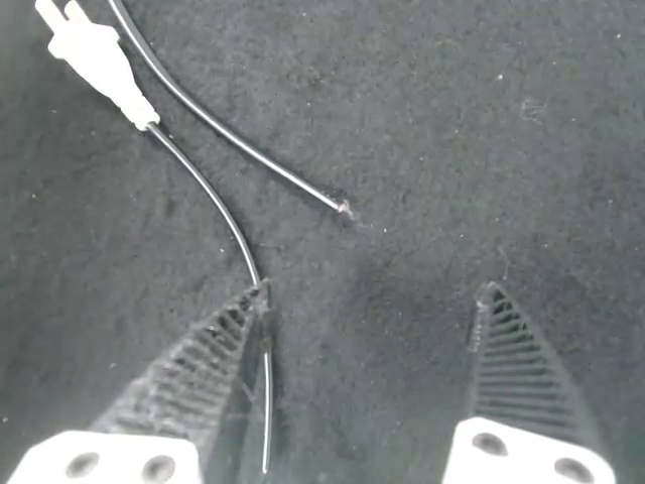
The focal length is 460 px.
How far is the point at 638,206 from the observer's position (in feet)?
0.53

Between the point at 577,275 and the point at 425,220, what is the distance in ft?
0.18

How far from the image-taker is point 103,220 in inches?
6.57

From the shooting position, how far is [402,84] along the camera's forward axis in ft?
0.55

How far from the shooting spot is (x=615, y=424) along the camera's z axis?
155mm

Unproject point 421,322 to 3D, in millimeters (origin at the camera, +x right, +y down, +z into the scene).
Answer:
(37, 30, 159)

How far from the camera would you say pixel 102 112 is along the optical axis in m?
0.17

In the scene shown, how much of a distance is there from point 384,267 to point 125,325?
0.309 feet

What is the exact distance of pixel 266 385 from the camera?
158 mm

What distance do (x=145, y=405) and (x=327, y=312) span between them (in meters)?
0.09

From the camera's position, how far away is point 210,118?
16.7 centimetres

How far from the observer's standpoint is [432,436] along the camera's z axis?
0.16 meters

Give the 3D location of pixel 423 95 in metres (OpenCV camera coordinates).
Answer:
(0.039, -0.051, 0.167)

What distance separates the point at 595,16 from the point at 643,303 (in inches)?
4.09

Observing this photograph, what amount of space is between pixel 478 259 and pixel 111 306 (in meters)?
0.13

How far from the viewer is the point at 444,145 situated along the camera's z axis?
165mm

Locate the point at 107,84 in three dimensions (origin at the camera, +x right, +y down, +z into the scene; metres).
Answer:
(-0.074, -0.054, 0.163)

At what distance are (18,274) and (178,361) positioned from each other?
109 millimetres
